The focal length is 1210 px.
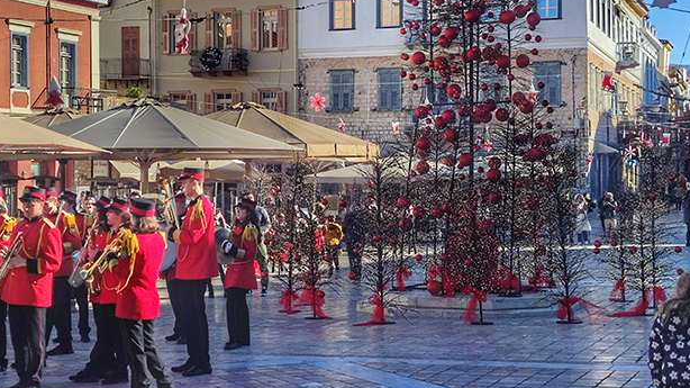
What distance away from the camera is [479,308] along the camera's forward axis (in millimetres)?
14054

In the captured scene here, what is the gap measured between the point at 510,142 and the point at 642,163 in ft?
143

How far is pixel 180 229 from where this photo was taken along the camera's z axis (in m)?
10.7

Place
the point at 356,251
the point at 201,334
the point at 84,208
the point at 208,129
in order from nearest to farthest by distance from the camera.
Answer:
the point at 201,334
the point at 84,208
the point at 208,129
the point at 356,251

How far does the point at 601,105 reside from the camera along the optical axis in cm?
4715

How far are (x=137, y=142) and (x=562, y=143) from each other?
82.9 ft

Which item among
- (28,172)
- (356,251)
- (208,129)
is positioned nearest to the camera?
(208,129)

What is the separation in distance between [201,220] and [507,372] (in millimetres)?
2956

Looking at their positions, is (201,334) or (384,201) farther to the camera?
(384,201)

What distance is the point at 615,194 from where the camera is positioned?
1476 inches

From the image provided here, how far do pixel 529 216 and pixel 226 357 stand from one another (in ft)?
17.3

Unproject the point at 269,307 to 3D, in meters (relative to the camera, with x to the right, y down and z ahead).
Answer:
(-1.02, 1.51, 16.23)

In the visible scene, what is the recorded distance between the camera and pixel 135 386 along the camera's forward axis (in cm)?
878

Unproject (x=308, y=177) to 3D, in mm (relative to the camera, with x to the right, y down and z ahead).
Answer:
(-704, -326, 23259)

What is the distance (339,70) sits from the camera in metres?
45.0

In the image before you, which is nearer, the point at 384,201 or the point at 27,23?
the point at 384,201

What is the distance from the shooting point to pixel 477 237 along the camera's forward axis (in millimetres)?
13888

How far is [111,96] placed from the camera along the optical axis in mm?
39806

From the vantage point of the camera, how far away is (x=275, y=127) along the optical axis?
20.9 meters

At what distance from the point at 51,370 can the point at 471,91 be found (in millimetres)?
6011

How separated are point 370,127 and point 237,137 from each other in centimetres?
2752

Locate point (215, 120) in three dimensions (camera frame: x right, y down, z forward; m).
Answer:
(-2.10, -1.18, 19.54)
